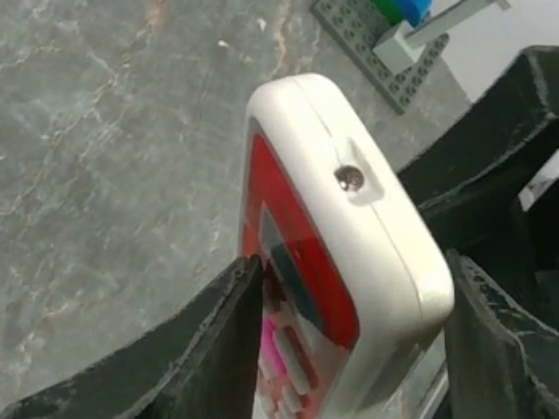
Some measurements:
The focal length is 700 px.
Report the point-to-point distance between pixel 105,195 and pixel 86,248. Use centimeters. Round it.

4

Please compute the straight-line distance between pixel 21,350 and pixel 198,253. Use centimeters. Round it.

13

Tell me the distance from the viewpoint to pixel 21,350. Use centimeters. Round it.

41

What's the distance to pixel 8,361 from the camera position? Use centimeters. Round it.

40

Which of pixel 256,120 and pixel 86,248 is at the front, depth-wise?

pixel 256,120

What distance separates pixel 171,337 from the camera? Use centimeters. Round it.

11

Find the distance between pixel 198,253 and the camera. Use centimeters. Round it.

48

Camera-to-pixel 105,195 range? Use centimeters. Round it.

46

